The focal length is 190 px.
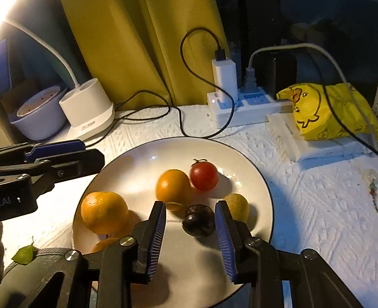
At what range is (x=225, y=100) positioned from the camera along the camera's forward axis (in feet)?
0.861

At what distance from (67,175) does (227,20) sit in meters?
0.335

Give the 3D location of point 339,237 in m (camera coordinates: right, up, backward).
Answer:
(0.136, -0.075, -0.117)

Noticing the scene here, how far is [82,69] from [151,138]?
8.54 inches

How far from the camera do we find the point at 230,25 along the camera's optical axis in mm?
277

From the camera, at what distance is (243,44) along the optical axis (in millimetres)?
288

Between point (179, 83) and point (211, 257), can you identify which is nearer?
point (211, 257)

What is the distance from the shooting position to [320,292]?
41mm

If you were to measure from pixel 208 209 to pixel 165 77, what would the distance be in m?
0.249

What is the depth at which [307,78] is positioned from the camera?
0.221 meters

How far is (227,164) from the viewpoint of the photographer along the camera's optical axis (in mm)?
185

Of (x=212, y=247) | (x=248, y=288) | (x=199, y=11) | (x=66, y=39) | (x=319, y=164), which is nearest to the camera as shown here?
(x=248, y=288)

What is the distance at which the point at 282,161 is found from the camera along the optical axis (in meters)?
0.198

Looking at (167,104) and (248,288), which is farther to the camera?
(167,104)

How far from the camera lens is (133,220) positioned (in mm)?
170

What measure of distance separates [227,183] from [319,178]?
0.106m

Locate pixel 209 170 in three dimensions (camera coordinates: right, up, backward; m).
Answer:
(0.018, -0.015, -0.171)
